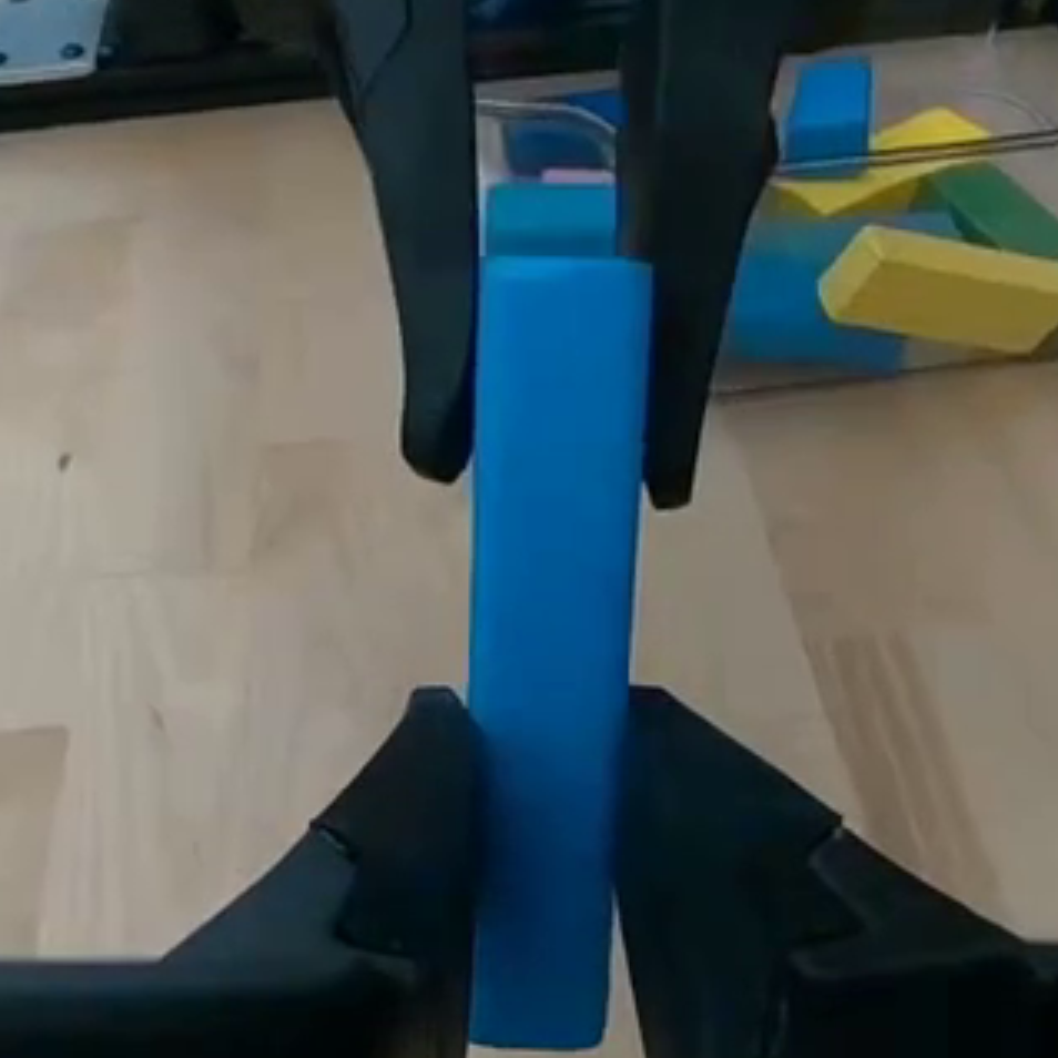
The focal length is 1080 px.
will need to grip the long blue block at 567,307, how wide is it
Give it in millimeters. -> 14 mm.
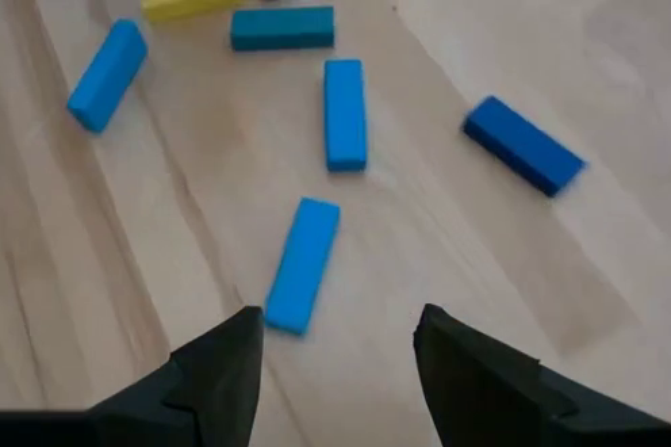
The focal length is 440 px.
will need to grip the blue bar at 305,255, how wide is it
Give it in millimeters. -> 24 mm.
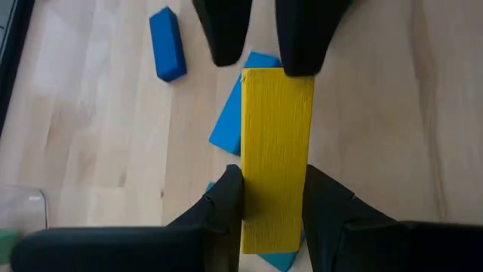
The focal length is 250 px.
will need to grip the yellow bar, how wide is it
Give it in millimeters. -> 24 mm.
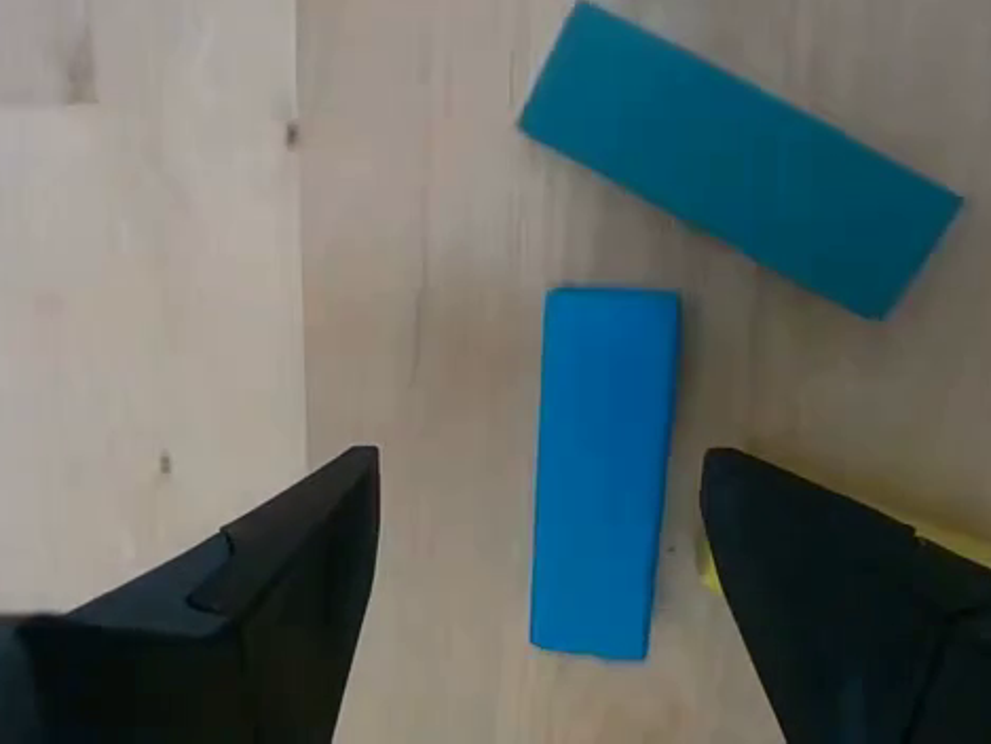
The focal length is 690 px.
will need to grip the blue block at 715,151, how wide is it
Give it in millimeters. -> 24 mm.
